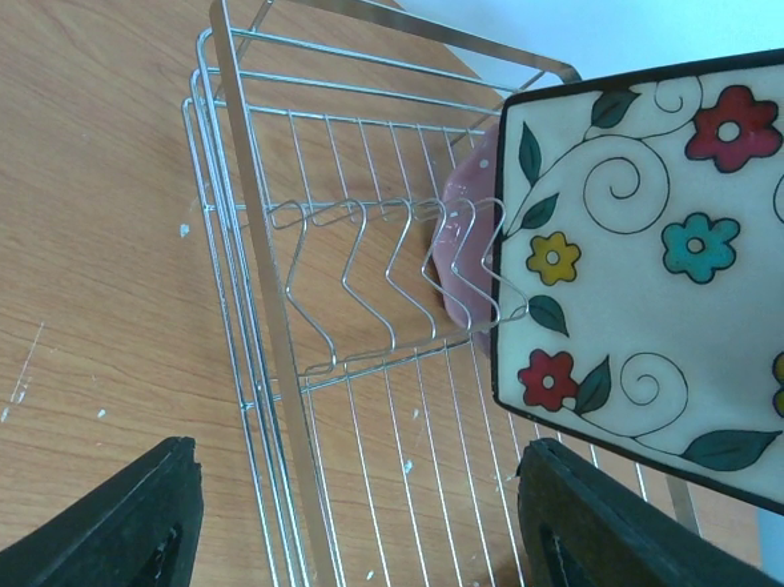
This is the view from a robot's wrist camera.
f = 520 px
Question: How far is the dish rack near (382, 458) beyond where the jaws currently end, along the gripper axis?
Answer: 20.0 cm more.

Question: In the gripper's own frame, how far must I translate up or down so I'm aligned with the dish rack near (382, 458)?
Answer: Shift 18.6 cm down.

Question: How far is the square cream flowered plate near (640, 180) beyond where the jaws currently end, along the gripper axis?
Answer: 20.7 cm more.

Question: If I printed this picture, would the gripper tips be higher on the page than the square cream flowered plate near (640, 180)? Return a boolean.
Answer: False.

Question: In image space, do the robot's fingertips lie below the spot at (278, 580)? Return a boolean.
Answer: False.

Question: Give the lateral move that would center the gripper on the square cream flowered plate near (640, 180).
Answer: Estimate: 15.1 cm to the right.

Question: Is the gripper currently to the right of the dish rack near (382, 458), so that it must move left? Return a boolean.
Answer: False

